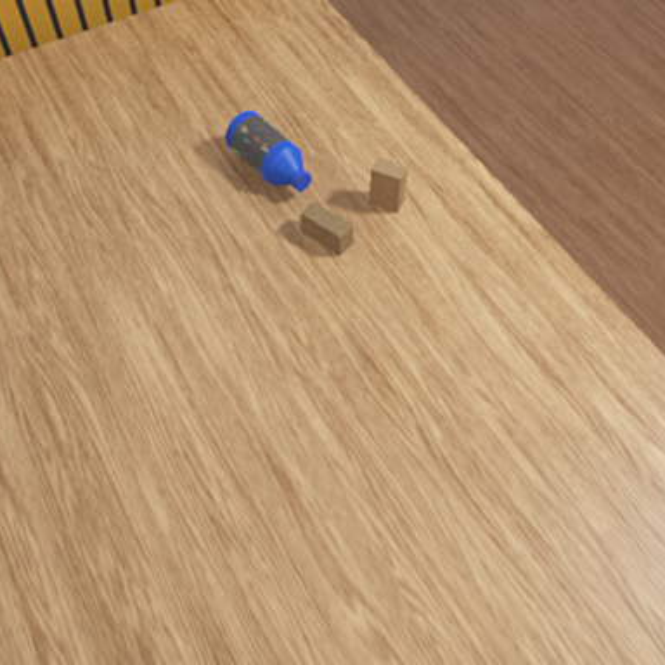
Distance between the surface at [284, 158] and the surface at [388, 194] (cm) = 15.7
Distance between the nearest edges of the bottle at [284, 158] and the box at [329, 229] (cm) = 4.1
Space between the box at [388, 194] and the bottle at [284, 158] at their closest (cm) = 8.5
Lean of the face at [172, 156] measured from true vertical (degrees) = 90
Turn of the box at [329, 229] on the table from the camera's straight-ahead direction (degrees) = 51
